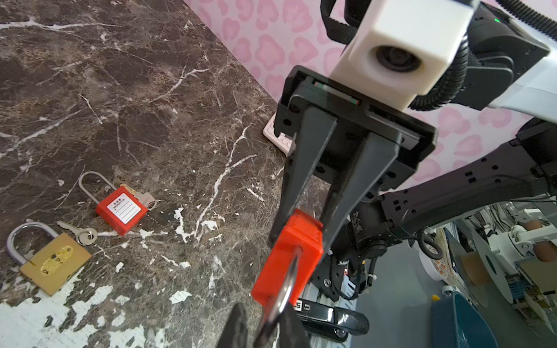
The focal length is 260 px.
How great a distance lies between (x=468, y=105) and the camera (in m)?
0.221

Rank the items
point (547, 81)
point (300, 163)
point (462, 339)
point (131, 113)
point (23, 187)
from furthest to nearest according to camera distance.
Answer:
point (462, 339)
point (131, 113)
point (23, 187)
point (547, 81)
point (300, 163)

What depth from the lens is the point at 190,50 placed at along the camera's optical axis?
0.580 m

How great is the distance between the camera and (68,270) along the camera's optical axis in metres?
0.259

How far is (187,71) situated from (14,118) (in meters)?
0.307

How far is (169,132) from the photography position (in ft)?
1.442

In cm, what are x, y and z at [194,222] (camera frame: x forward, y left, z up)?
(39.4, 12.9, -6.9)

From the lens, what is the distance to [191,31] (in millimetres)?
617

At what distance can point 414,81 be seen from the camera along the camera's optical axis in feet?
0.367

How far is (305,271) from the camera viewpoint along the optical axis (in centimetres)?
12.7

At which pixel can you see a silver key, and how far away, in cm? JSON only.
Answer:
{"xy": [80, 233], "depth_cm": 29.1}

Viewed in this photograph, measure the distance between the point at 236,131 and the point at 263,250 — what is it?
9.36 inches

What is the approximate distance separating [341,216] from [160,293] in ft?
0.900

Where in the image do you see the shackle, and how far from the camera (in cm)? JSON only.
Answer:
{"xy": [281, 298], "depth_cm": 9.4}

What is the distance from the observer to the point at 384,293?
60.8 cm

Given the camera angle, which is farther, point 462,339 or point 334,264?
point 462,339

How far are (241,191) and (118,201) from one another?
21.2 cm

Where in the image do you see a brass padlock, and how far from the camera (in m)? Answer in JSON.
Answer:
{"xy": [54, 257], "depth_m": 0.255}

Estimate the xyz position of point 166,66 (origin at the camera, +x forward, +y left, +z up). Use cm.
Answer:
(50.9, 22.7, 20.2)

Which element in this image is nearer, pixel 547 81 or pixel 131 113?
pixel 547 81
